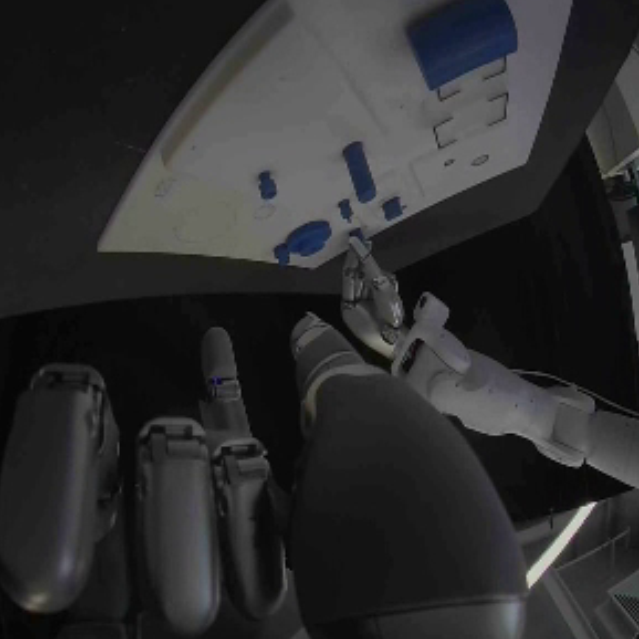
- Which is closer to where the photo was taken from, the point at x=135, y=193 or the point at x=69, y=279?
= point at x=135, y=193
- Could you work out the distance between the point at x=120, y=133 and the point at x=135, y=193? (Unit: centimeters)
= 4.7
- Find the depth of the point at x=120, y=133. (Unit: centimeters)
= 15.2
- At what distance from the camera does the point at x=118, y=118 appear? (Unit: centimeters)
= 14.2
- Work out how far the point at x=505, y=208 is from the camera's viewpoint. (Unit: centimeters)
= 58.1
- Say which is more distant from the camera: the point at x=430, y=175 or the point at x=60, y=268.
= point at x=430, y=175
